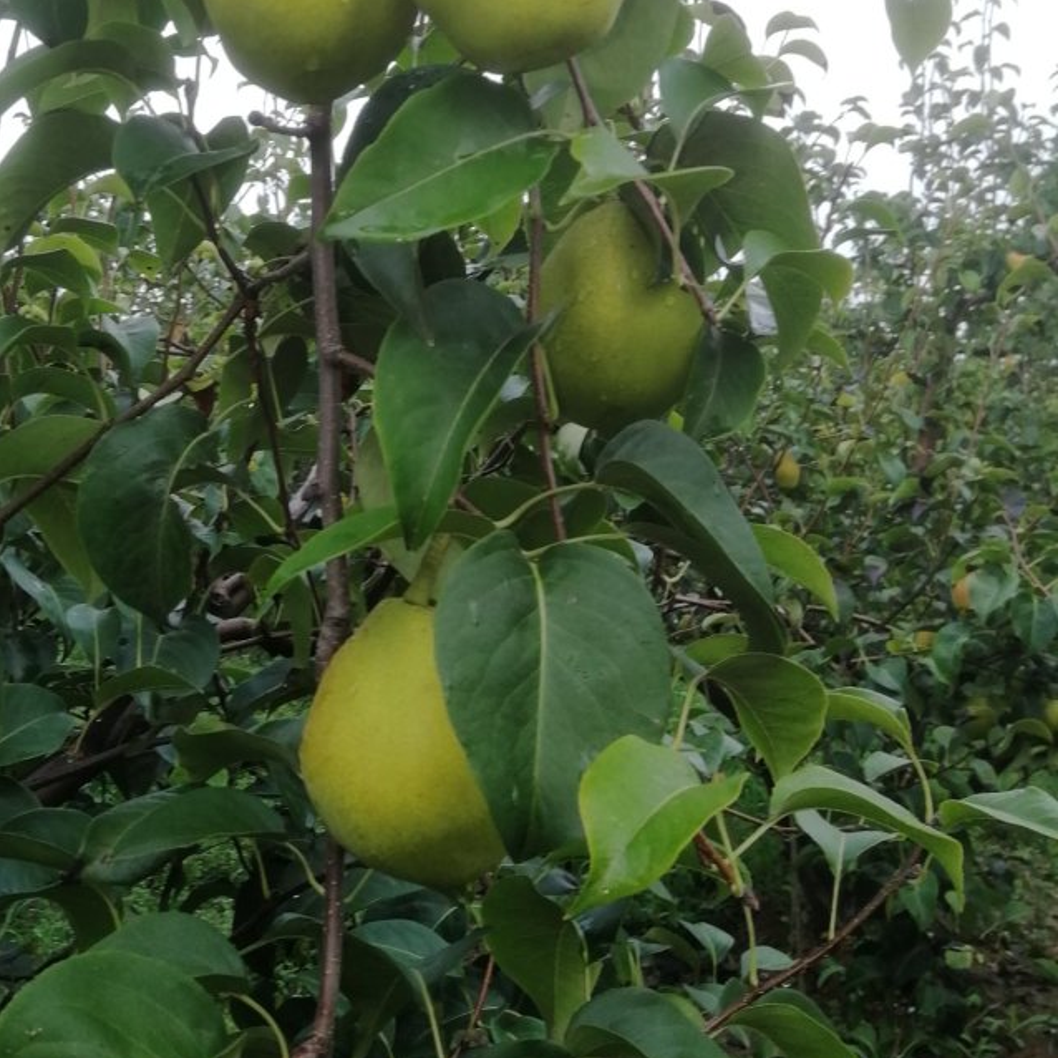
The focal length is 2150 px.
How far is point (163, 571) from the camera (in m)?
0.823
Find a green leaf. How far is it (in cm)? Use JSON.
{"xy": [546, 677], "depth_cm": 60.6}
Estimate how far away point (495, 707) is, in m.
0.596
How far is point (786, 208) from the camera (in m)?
0.744
